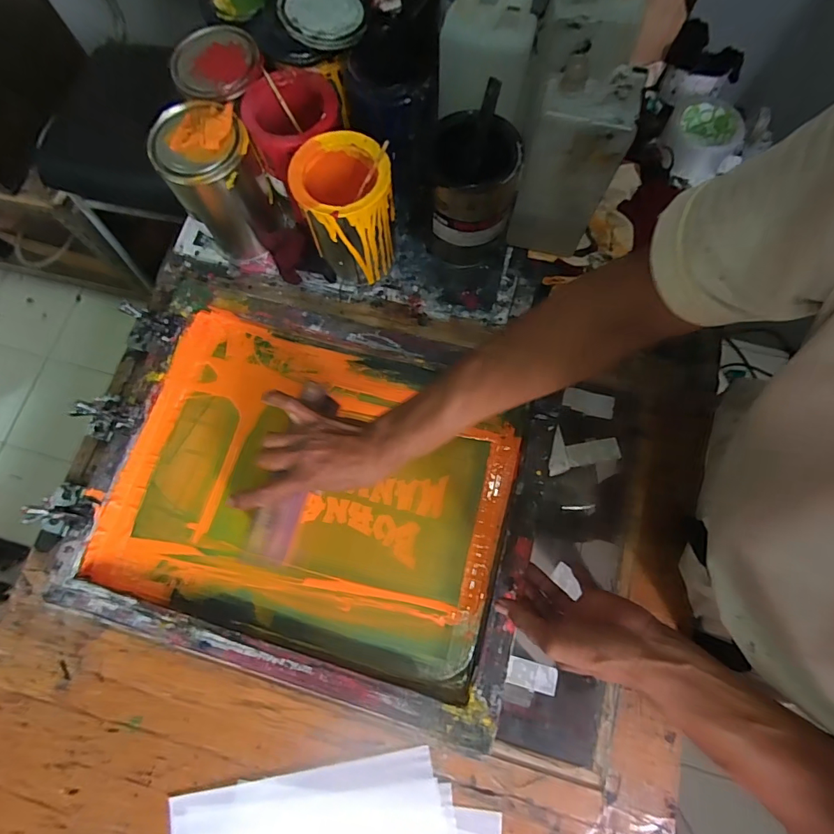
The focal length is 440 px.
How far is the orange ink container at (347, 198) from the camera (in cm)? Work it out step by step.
Opposite edges: (341, 130), (341, 281)
Real span ≈ 18.9 cm
Apparent span = 281 − 130 = 151 px
Depth = focal length × real span / apparent span = 440 × 18.9 / 151 = 55.1 cm
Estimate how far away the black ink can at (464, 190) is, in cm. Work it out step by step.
Opposite edges: (475, 110), (463, 265)
Real span ≈ 19.9 cm
Apparent span = √((475 − 463)² + (265 − 110)²) = 155 px
Depth = focal length × real span / apparent span = 440 × 19.9 / 155 = 56.5 cm
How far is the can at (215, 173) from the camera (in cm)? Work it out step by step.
Opposite edges: (176, 104), (261, 258)
Real span ≈ 22.2 cm
Apparent span = √((261 − 176)² + (258 − 104)²) = 176 px
Depth = focal length × real span / apparent span = 440 × 22.2 / 176 = 55.5 cm
